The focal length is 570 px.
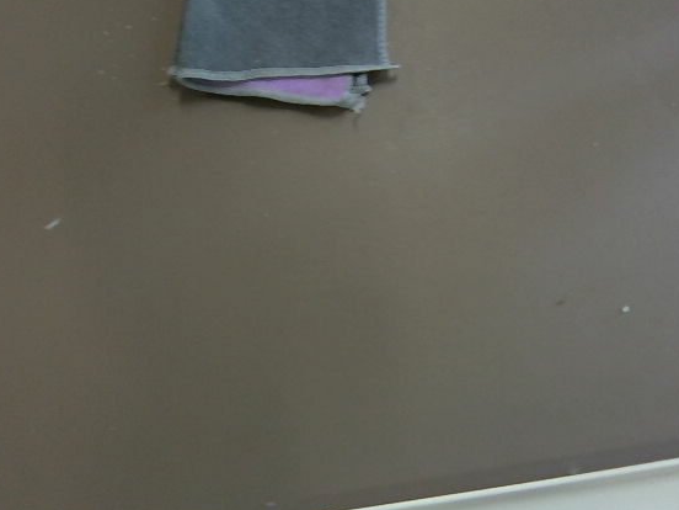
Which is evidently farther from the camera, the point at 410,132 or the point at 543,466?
the point at 410,132

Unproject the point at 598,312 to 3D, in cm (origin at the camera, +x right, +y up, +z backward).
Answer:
(15.1, -3.3, -32.7)

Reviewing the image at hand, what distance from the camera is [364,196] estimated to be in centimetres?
34.4

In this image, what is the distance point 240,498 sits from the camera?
0.31m

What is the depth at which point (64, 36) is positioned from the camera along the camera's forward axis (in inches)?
14.52

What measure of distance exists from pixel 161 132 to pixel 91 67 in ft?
0.21

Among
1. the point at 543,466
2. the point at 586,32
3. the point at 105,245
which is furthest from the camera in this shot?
the point at 586,32

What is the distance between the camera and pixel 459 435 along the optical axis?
0.31 metres

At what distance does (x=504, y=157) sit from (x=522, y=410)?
15.2 cm

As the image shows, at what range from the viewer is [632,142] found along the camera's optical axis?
35.1 centimetres

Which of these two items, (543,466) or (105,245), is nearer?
(543,466)

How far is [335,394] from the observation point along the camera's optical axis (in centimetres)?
31.8

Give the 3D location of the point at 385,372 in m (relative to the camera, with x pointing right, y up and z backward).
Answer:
(0.026, -0.067, -0.320)

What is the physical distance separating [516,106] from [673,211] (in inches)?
4.54

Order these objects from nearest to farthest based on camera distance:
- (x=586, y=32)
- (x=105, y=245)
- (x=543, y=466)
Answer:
(x=543, y=466) < (x=105, y=245) < (x=586, y=32)

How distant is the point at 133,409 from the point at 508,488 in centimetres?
21.0

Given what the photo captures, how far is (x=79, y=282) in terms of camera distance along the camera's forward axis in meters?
0.33

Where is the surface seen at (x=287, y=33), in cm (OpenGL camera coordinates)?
(-3.2, 13.8, -35.9)

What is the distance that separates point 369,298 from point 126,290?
0.14 m

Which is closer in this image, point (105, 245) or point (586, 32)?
point (105, 245)

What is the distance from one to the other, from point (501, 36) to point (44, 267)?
1.031 feet

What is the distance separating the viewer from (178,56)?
1.170 feet

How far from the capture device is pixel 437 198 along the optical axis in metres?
0.34
